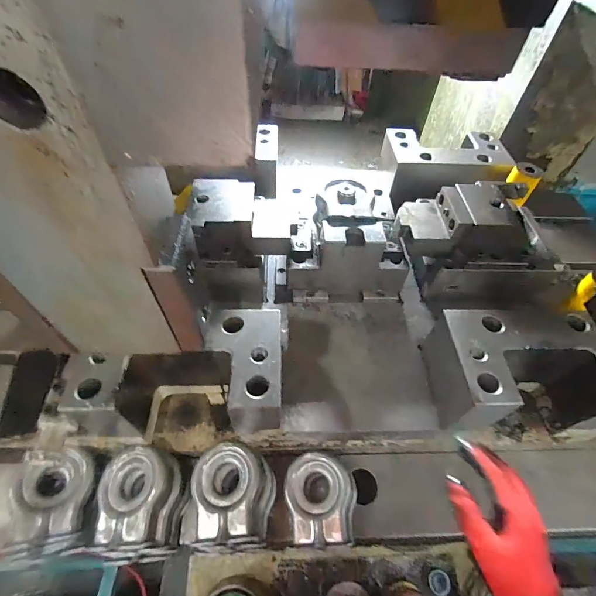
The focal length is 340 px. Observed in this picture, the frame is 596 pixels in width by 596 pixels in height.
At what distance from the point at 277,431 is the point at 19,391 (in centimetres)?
47.9

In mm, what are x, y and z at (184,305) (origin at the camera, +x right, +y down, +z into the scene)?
(-76, 5, 232)

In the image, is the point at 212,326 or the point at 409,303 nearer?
the point at 212,326

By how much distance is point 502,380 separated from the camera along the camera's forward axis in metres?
0.411

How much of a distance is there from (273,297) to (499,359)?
34.6cm

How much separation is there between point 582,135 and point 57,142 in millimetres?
1170

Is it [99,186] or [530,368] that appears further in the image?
[530,368]

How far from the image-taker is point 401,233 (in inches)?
22.39

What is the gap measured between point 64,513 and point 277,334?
1.194 ft

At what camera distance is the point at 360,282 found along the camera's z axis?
1.942 ft

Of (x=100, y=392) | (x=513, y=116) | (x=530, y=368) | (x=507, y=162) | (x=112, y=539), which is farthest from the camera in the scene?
(x=513, y=116)

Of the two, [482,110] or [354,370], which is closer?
[354,370]

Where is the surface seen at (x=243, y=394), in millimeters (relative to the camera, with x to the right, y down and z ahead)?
(-61, 109, 387)

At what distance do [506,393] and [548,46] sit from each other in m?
0.775

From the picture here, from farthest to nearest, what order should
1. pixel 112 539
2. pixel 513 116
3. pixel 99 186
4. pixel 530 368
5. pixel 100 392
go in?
pixel 513 116, pixel 530 368, pixel 112 539, pixel 100 392, pixel 99 186

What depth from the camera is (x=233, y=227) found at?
0.505 m

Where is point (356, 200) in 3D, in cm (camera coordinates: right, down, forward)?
(9.6, -16.0, 56.7)

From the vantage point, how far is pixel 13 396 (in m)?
0.590

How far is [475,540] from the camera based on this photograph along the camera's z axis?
330 millimetres

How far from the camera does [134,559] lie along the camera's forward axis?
451mm

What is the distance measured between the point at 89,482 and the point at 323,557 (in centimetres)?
34.7

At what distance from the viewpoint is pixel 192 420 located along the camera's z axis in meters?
0.562

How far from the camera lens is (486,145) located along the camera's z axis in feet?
2.385
